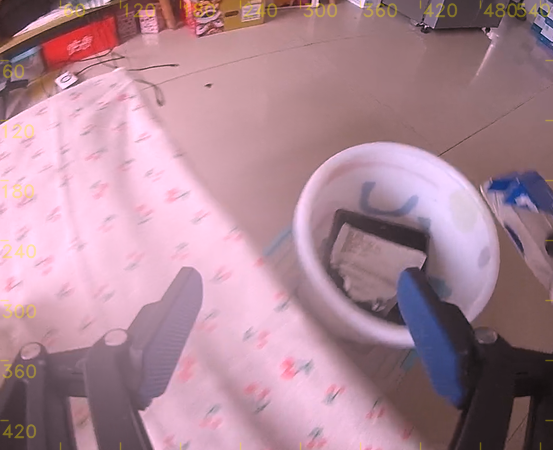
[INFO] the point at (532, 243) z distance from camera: 6 inches
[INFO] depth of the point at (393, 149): 11 inches
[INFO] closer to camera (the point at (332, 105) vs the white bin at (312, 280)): The white bin at (312, 280)
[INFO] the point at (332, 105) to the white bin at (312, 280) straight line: 27 inches
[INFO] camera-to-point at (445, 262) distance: 12 inches
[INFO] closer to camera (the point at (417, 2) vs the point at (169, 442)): The point at (169, 442)
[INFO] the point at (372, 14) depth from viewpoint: 46 inches
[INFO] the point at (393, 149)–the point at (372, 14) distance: 51 inches
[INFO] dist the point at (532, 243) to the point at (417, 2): 57 inches
